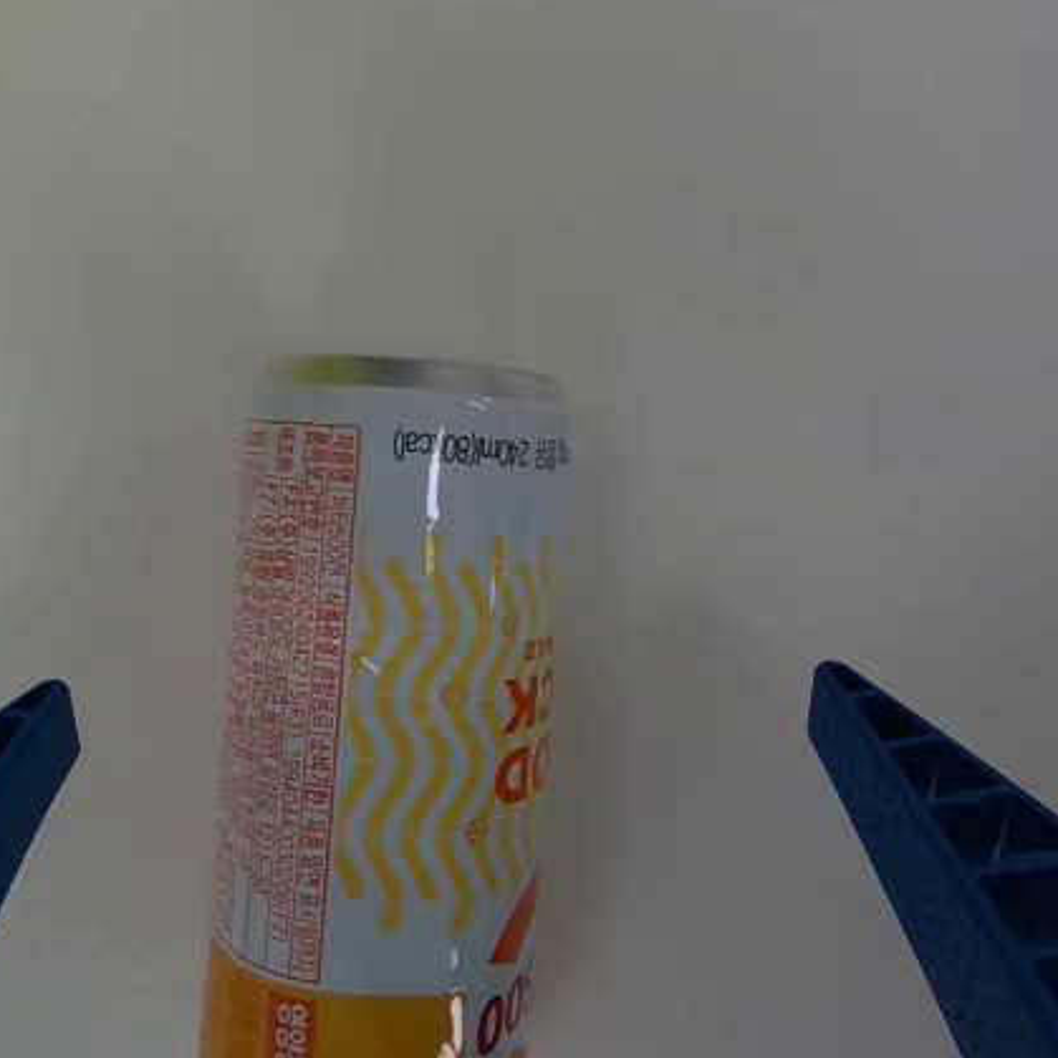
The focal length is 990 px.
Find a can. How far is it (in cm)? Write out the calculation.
Pixel: (392, 794)
Edge pixels: (220, 783), (537, 806)
Apparent span = √((537 - 220)² + (806 - 783)²) = 318 px
Actual span ≈ 4.8 cm
Distance = focal length · actual span / apparent span = 990 · 4.8 / 318 = 14.9 cm
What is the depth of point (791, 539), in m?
0.179
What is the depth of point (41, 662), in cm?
19.0
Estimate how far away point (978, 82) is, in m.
0.181
